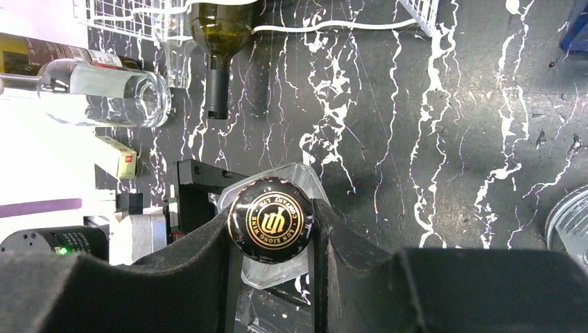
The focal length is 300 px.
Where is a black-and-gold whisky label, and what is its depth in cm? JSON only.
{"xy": [274, 218], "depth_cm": 11.0}
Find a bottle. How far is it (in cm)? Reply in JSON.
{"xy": [221, 23], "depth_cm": 33.4}
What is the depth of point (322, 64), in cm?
33.6
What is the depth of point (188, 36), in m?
0.41
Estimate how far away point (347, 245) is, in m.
0.09
